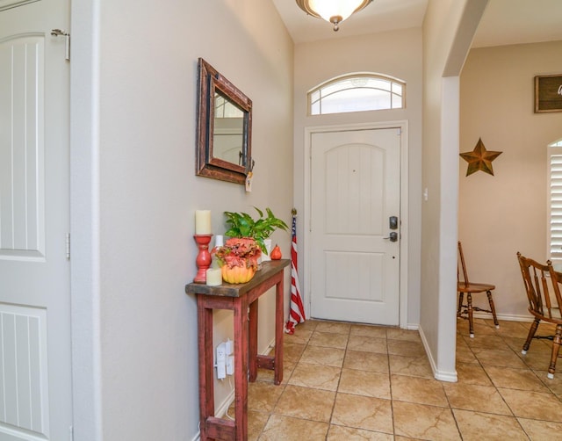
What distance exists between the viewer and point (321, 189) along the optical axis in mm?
3586

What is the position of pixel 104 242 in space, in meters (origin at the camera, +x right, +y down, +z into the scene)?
(-0.61, 0.08, 1.10)

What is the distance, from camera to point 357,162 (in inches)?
137

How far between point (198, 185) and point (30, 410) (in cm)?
120

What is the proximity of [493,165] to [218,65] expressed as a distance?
3345 millimetres

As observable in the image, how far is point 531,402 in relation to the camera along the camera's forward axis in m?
2.04

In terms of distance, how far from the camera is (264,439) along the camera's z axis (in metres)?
1.72

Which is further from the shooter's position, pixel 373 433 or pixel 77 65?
pixel 373 433

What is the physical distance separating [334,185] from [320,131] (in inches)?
25.0

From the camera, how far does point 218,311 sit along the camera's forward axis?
1894 mm

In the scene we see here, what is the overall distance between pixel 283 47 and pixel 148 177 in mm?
2528

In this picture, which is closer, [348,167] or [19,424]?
[19,424]

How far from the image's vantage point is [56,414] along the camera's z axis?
1265mm

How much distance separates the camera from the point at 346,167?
351 cm

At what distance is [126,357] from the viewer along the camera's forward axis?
3.92 ft

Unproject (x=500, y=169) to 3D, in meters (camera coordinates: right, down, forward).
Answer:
(2.51, -0.58, 3.62)

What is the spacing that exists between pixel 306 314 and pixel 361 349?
0.90 meters

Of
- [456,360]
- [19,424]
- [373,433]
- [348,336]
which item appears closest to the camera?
[19,424]

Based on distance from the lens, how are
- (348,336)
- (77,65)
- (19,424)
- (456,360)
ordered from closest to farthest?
(77,65), (19,424), (456,360), (348,336)

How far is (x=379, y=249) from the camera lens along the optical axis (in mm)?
3428

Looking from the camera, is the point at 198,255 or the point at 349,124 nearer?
the point at 198,255

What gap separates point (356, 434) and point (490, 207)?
306 centimetres

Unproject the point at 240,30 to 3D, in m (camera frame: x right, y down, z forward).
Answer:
(-0.28, -1.30, 2.16)
